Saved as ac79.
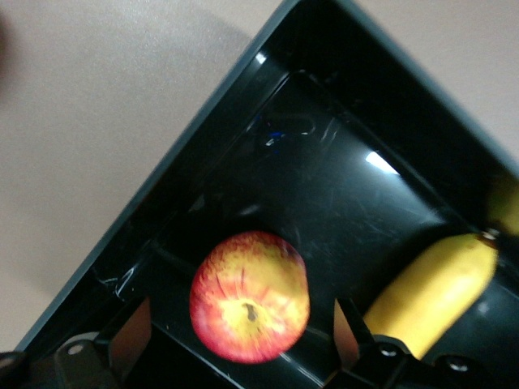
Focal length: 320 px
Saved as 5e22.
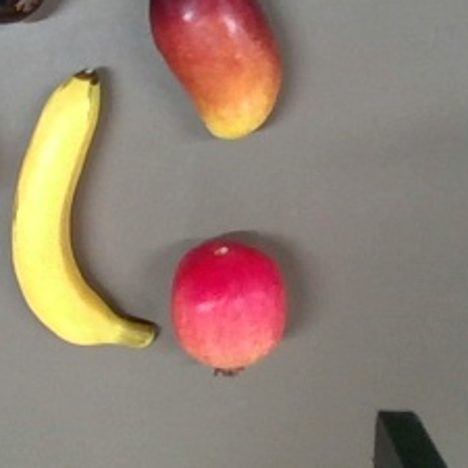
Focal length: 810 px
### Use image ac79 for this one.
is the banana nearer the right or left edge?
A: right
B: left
A: right

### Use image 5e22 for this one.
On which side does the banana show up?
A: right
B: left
B: left

